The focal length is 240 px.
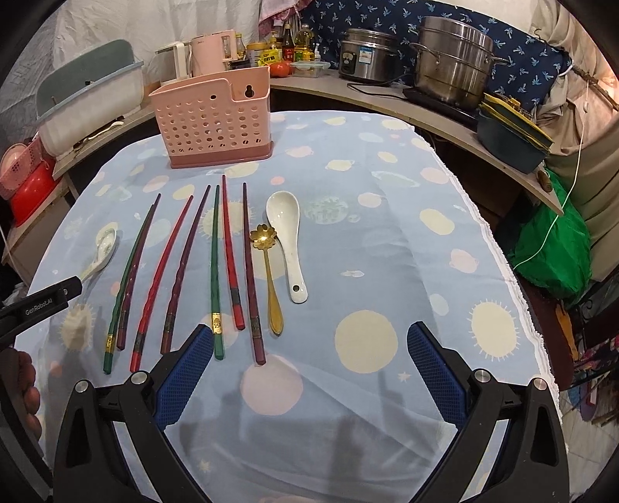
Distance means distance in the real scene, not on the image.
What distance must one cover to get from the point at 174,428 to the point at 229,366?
2.93 inches

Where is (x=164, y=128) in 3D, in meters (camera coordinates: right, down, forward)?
(-0.235, -0.212, 0.288)

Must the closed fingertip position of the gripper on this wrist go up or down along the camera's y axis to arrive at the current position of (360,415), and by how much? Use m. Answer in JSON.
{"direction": "down", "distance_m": 0.076}

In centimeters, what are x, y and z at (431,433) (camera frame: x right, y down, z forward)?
(9.1, 13.1, 12.9)

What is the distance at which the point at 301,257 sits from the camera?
0.238 meters

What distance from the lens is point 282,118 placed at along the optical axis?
453mm

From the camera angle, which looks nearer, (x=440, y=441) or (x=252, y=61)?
(x=440, y=441)

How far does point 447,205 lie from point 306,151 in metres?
0.237

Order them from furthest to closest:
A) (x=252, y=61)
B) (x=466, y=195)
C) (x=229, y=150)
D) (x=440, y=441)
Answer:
1. (x=252, y=61)
2. (x=229, y=150)
3. (x=466, y=195)
4. (x=440, y=441)

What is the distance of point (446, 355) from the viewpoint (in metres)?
0.078

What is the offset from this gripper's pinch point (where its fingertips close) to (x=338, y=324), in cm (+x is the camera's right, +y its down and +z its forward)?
(2.1, 1.6, 6.4)

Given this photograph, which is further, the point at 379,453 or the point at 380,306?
the point at 380,306

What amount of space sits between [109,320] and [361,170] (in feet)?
1.239

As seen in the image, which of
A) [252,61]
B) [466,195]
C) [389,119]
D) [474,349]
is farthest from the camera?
[252,61]

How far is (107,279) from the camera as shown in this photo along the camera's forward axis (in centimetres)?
21.1

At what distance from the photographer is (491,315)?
187mm

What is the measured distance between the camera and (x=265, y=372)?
0.168m

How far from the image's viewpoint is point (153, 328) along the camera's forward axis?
183 mm

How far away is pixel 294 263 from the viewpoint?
0.231 m

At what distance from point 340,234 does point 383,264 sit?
57 millimetres

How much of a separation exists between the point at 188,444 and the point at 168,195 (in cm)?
32.1

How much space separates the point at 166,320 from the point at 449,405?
219 millimetres

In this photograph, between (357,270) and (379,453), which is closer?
(379,453)

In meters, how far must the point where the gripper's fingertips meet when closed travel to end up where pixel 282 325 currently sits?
0.068

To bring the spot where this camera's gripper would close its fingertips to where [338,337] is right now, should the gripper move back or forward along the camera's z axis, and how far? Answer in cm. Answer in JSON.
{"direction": "forward", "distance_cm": 5.7}

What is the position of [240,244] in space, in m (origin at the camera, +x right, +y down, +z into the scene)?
(-0.076, -0.017, 0.248)

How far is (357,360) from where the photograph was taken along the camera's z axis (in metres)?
0.173
